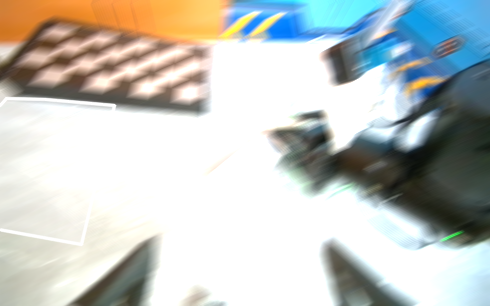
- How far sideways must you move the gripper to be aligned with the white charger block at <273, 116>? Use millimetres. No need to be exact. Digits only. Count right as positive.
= 49
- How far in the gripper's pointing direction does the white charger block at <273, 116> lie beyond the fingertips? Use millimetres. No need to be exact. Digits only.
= 183
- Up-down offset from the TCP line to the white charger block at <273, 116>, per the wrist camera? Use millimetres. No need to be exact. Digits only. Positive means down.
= -15
